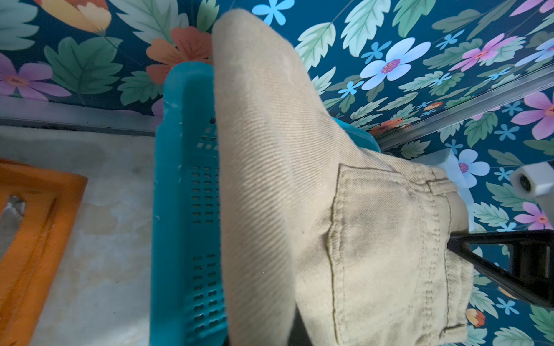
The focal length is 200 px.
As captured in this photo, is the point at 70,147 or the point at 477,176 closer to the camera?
the point at 70,147

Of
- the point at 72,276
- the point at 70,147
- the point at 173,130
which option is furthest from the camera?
the point at 70,147

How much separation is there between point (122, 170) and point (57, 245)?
0.258 ft

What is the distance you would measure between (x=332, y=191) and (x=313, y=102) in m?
0.061

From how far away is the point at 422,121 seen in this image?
21.01 inches

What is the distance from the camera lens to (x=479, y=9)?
224 mm

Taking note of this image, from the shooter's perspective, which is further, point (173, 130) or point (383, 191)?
point (383, 191)

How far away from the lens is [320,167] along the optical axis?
0.131 m

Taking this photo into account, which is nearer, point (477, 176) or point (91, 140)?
point (91, 140)

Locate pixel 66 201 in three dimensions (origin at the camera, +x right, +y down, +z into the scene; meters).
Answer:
(-0.158, 0.020, 0.144)

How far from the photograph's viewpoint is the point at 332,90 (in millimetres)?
300

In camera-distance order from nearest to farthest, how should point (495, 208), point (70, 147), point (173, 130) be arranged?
point (173, 130)
point (70, 147)
point (495, 208)

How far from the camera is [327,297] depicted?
0.132 meters

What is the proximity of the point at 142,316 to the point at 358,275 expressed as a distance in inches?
7.54

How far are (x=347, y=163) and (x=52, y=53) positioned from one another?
24.8cm

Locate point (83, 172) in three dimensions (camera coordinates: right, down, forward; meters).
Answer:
(-0.181, -0.001, 0.180)

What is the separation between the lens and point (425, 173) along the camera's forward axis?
227mm

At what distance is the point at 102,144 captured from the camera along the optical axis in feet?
0.638

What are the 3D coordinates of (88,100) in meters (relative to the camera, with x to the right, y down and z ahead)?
(-0.196, -0.071, 0.199)

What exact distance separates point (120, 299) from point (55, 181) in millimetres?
106

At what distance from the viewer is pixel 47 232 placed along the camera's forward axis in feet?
0.441

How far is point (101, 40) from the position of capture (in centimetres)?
15.1
